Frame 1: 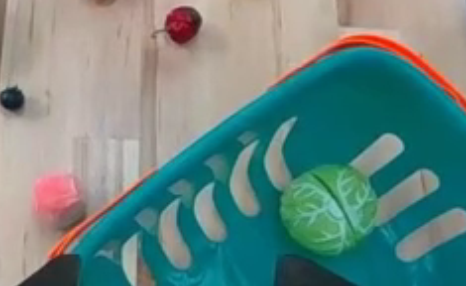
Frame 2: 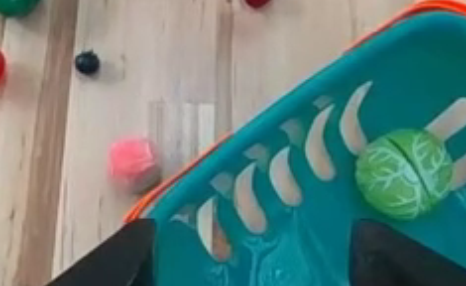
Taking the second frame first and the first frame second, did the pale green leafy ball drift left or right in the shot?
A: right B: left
B
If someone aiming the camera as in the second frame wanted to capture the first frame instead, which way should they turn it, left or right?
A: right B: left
A
